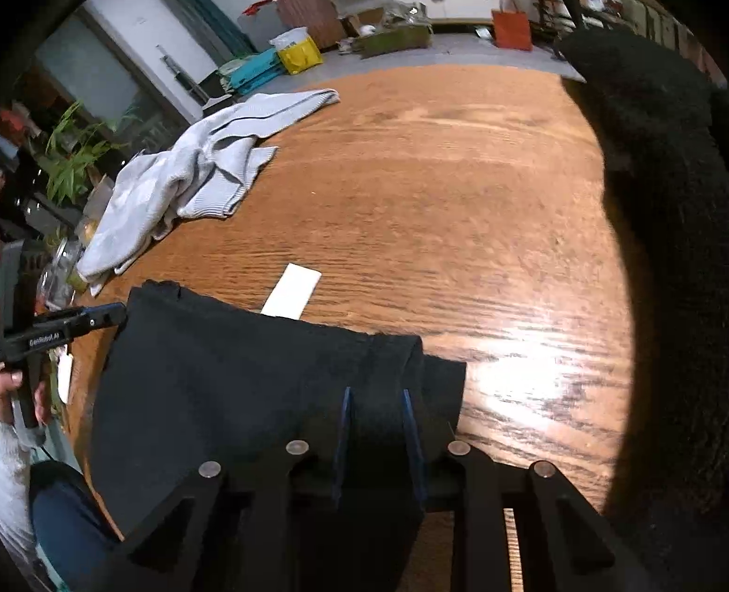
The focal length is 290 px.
Which has the larger depth value, pixel (442, 263) or the round wooden table at (438, 177)? -> the round wooden table at (438, 177)
Tell me how far into the scene pixel (419, 336) sits, measured from the camera. -> 14.7 cm
Tell which is farther away: the black garment at (227, 374) or the white paper strip at (292, 291). -> the white paper strip
distance from camera to the pale grey knit sweater at (181, 177)? -> 24.7 cm
What's the camera's distance to pixel (324, 342)? -> 15.7 cm
